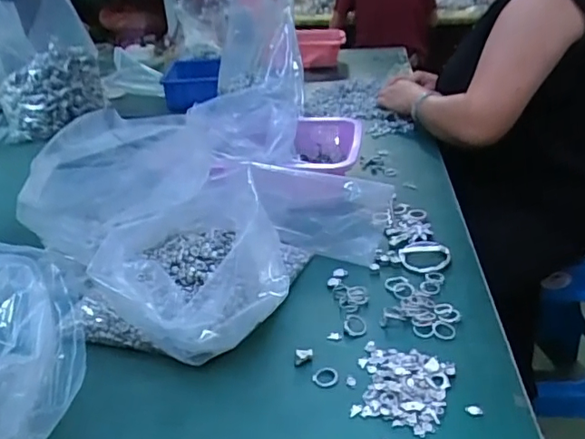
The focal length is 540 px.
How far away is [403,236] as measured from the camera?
663 mm

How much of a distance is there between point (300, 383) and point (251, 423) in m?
0.059

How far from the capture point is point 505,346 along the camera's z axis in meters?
0.484

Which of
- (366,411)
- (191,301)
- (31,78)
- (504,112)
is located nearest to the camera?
(366,411)

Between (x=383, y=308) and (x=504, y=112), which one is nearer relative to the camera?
(x=383, y=308)

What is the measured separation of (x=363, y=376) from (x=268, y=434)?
98 millimetres

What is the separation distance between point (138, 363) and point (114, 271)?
0.296 feet

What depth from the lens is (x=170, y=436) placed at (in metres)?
0.439

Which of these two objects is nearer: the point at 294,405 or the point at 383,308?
the point at 294,405

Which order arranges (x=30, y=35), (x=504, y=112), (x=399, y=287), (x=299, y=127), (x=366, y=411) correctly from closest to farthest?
(x=366, y=411)
(x=399, y=287)
(x=504, y=112)
(x=299, y=127)
(x=30, y=35)

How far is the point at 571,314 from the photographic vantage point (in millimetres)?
1278

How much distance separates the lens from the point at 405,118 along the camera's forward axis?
963 millimetres

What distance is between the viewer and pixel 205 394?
467 millimetres

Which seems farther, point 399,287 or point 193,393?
point 399,287

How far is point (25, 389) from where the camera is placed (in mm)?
377

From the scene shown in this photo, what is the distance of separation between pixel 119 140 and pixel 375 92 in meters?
0.547

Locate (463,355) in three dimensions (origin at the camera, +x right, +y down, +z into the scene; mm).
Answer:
(155, 123, 480)

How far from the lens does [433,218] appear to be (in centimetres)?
68.6

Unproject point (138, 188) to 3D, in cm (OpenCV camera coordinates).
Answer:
(-20.1, -4.1, 71.2)

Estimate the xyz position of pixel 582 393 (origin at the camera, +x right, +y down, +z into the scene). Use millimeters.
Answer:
(602, 360, 1083)

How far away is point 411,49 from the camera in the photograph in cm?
127.5

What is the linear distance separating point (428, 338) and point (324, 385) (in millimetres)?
112

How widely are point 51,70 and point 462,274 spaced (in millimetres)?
985
